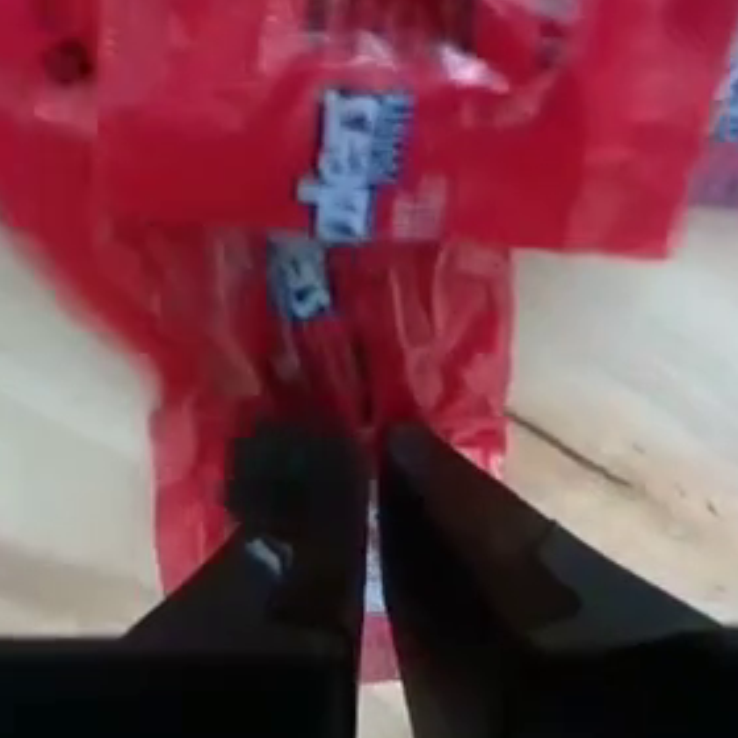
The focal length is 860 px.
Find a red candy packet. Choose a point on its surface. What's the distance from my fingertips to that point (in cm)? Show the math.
Where the fingertips would meet: pixel (387, 463), depth: about 10.9 cm
Red candy packet: pixel (423, 27), depth: about 7.9 cm
Ahead = object depth - fingertip depth = 7.9 - 10.9 = -3.0 cm
Right of the fingertips: about 0.0 cm
Down from the fingertips: about -4.5 cm
Straight-line distance = sqrt(ahead^2 + right^2 + down^2) = sqrt((-3.0)^2 + 0.0^2 + (-4.5)^2) = 5.4 cm
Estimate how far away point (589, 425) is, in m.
0.116
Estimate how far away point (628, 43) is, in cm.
7.9
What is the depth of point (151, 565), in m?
0.146
